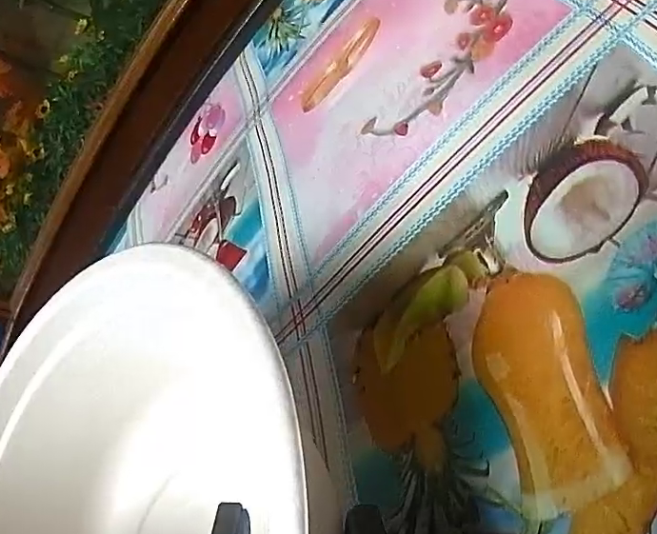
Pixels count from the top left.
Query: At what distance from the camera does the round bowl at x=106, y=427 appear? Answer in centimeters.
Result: 16.4 centimeters.
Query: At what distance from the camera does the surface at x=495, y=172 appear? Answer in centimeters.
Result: 14.4 centimeters.
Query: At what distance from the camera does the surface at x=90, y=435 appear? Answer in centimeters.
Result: 16.4 centimeters.
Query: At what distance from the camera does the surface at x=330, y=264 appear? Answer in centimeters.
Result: 18.7 centimeters.
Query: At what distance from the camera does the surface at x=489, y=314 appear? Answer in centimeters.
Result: 12.9 centimeters.
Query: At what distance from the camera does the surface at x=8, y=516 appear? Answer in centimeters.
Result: 15.3 centimeters.
